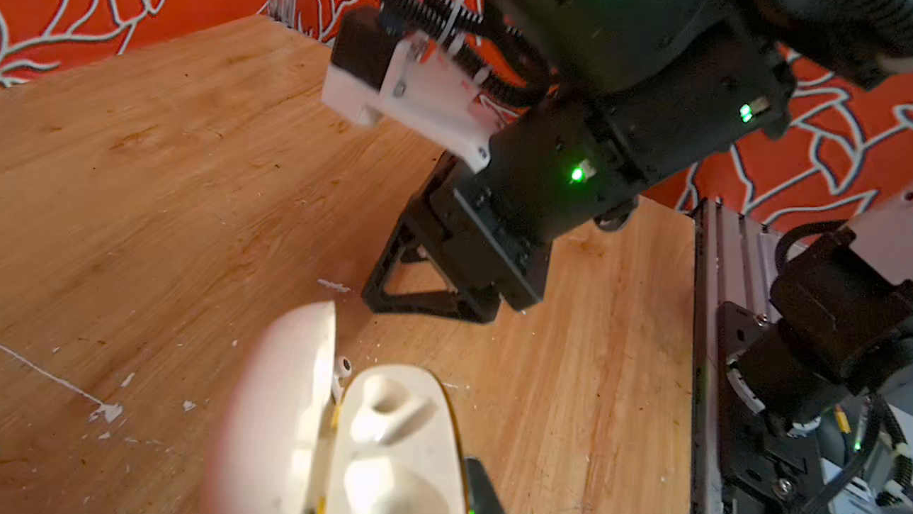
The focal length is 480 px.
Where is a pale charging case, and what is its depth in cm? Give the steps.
Position in the image: (358, 464)
Endpoints: (204, 478), (464, 478)
Size in the image = 464 - 204 = 260 px
True size: about 3.7 cm
Depth = focal length * true size / size in the image = 480 * 3.7 / 260 = 6.8 cm
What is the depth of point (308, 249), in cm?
42.2
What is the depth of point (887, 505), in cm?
35.5
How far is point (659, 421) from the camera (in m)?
0.366
